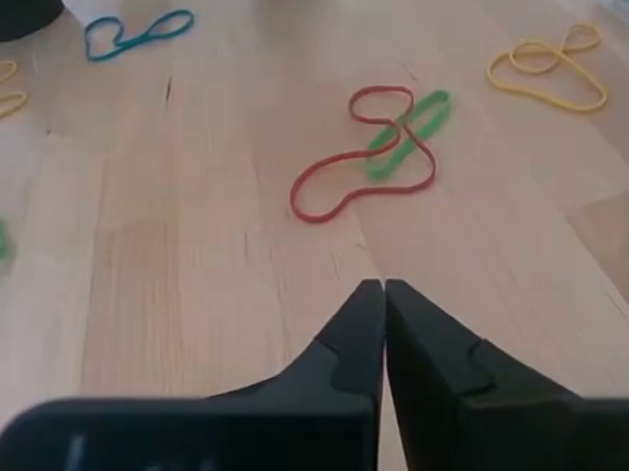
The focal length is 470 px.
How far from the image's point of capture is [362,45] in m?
0.34

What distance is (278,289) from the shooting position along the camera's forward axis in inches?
8.87

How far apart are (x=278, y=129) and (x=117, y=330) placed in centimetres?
15.1

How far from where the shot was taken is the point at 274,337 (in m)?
0.21

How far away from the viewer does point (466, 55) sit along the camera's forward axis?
1.029ft

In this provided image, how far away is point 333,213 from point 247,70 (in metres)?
0.16

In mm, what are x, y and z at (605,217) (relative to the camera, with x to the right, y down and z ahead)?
(138, -9, 214)

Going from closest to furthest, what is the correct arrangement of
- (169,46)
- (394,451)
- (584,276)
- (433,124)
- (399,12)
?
(394,451), (584,276), (433,124), (399,12), (169,46)

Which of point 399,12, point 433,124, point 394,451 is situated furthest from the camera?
point 399,12

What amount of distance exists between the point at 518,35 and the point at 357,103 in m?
0.13

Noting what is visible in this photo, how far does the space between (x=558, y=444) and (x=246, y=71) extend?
0.35 meters

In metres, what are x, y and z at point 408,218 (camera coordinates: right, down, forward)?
(0.048, -0.008, 0.236)

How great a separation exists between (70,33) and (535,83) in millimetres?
410

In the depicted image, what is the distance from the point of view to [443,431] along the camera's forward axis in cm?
6.6

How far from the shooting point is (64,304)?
24.5cm

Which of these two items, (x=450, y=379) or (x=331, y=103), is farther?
(x=331, y=103)

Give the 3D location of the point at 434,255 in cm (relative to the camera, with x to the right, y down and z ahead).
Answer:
(5.7, 0.9, 22.0)

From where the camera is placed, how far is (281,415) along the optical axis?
34mm

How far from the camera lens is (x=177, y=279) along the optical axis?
0.791 feet

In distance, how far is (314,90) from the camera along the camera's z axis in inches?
12.57

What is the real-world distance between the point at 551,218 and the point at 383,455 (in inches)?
5.30

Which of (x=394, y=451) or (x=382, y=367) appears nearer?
(x=382, y=367)

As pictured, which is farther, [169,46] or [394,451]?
[169,46]
